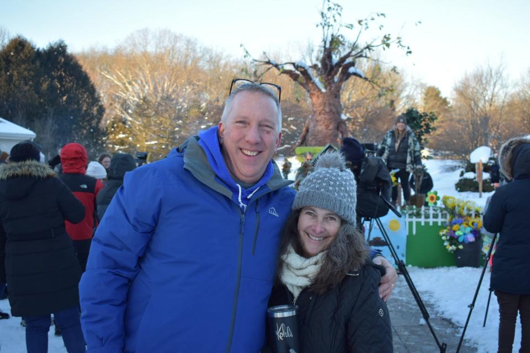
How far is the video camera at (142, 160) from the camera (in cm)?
865.6
